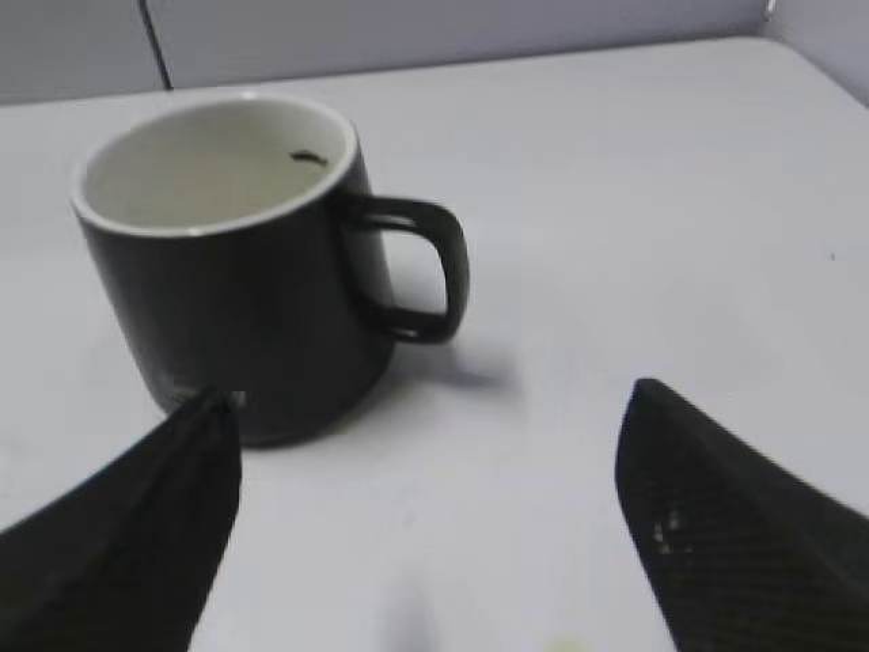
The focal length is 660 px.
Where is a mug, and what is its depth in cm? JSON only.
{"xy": [288, 299], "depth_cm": 18.1}
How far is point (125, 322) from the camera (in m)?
0.195
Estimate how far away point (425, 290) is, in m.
0.269
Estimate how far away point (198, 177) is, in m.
0.224
